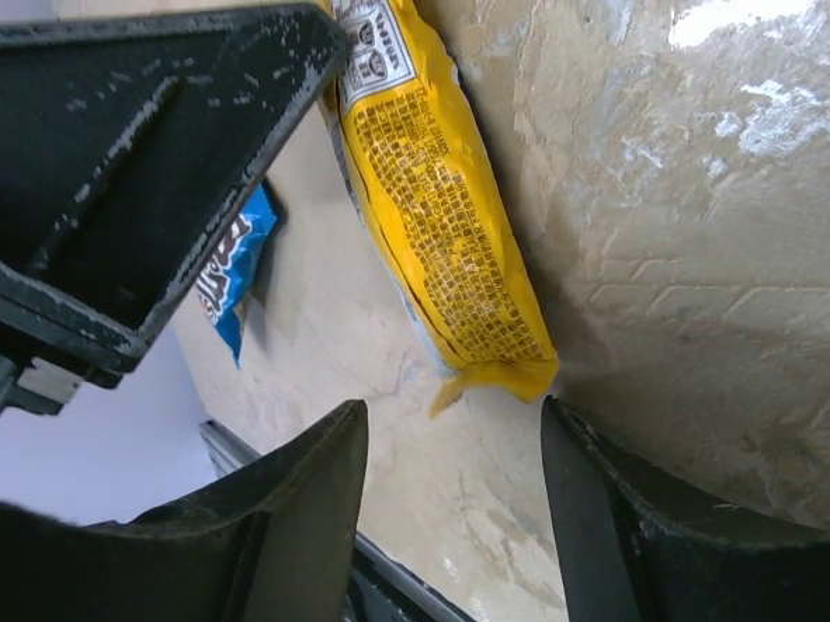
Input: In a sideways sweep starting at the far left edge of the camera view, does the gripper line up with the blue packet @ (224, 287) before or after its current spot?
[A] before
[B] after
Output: [A]
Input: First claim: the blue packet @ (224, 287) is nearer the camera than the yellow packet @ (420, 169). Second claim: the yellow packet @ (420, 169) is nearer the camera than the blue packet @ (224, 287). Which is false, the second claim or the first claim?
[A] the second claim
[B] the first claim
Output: [B]
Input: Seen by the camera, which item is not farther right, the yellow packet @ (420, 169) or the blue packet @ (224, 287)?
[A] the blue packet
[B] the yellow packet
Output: [A]
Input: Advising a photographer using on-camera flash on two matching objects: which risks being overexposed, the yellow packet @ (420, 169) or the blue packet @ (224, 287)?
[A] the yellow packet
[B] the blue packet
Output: [A]
